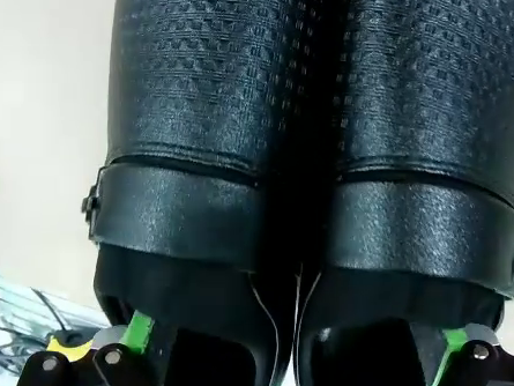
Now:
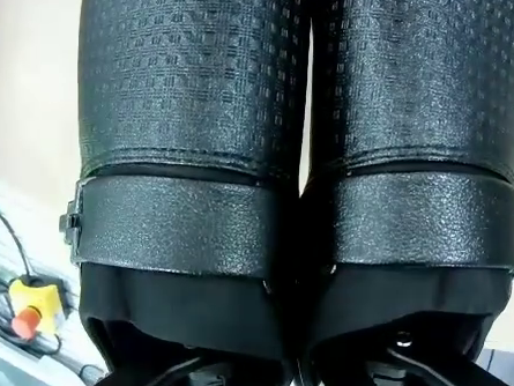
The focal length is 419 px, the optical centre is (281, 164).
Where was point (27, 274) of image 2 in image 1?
[62, 329]
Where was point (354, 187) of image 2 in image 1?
moved
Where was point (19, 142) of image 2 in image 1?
out of view
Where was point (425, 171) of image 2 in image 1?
moved
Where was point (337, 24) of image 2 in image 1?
moved
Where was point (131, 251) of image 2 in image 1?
moved
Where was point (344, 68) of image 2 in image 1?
moved
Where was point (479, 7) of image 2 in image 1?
moved
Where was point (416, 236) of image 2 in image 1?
moved
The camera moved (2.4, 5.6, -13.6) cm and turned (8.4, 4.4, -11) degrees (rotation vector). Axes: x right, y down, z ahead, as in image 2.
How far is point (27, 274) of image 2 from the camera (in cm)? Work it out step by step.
In image 1: (62, 329)
Lens distortion: too large to triangulate
Estimated depth ≈ 58.6 cm
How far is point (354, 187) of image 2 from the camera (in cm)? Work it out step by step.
In image 1: it moved, so can't triangulate
Estimated depth ≈ 9.8 cm
